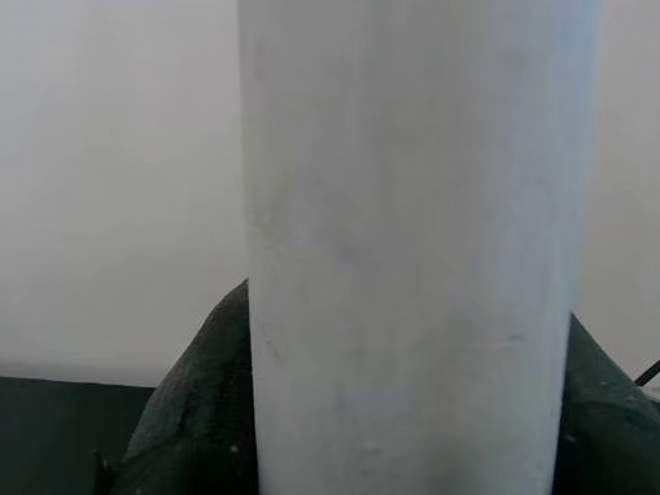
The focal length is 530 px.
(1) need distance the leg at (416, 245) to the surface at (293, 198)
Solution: 1.5 cm
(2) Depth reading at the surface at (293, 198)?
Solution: 6.1 cm
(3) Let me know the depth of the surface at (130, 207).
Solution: 46.4 cm
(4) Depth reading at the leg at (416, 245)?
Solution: 5.9 cm
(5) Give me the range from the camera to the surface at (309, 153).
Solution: 6.0 cm
